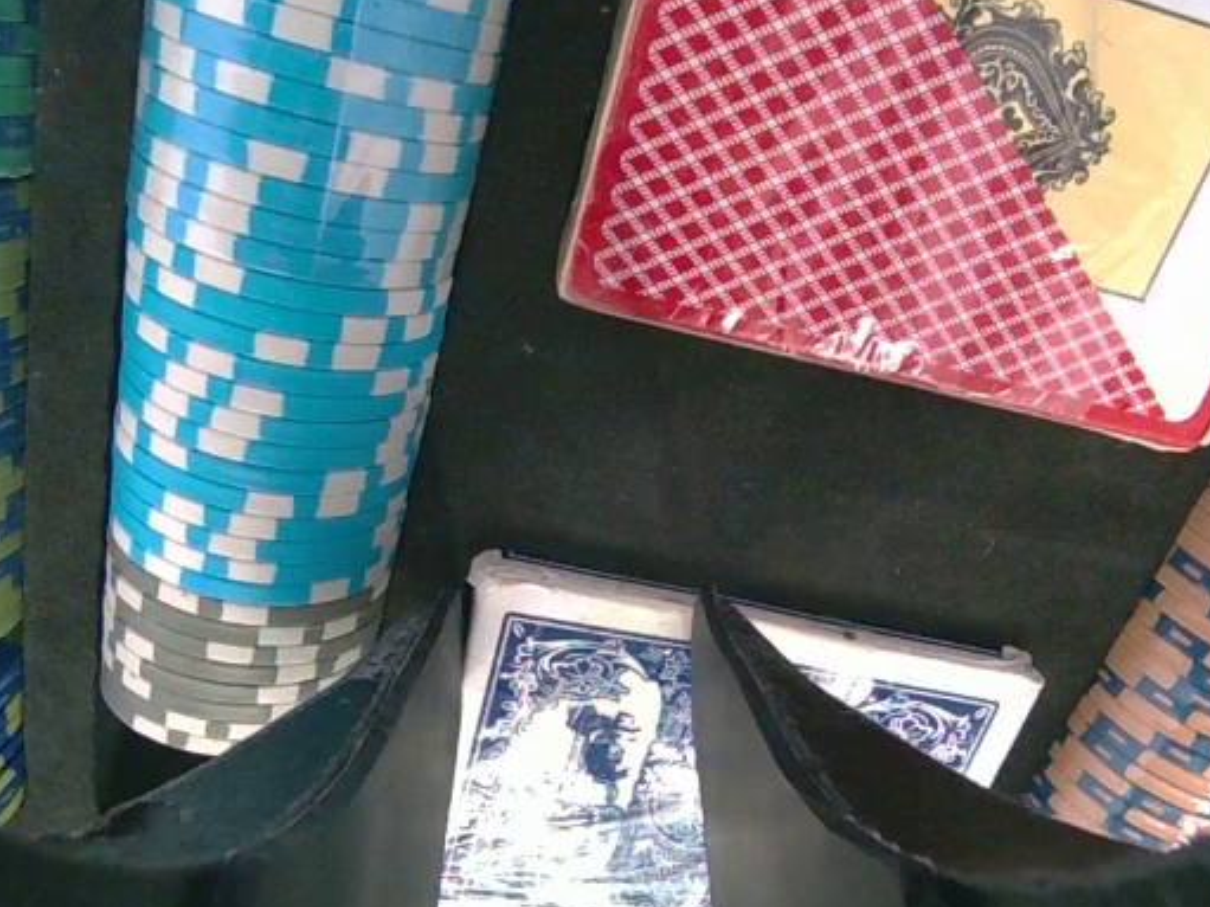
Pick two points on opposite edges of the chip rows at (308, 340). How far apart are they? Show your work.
Real span ~ 3.7 cm
Opposite edges: (121, 322), (439, 353)
Span in pixels = sqrt((439 - 121)**2 + (353 - 322)**2) = 320 px
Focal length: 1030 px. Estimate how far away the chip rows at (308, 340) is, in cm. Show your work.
Distance = focal length * real span / span in pixels = 1030 * 3.7 / 320 = 11.9 cm
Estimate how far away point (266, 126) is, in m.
0.104
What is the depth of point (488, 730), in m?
0.153
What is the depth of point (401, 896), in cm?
9.5
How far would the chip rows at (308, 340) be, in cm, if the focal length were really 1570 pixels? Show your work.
Distance = focal length * real span / span in pixels = 1570 * 3.7 / 320 = 18.2 cm
